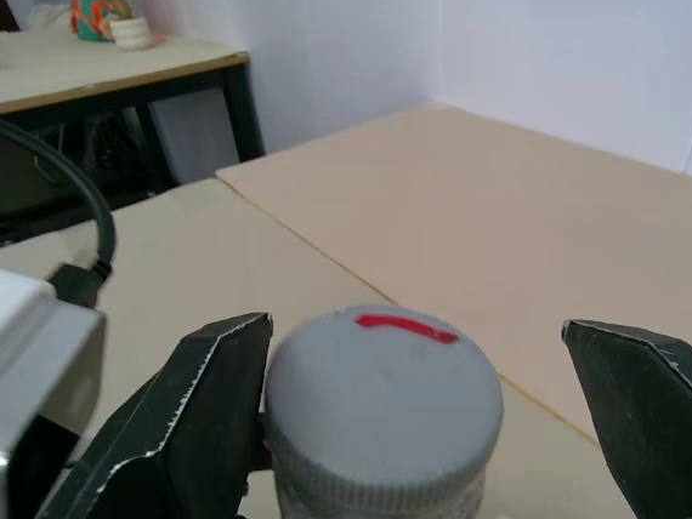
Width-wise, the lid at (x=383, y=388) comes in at 0.043 meters.
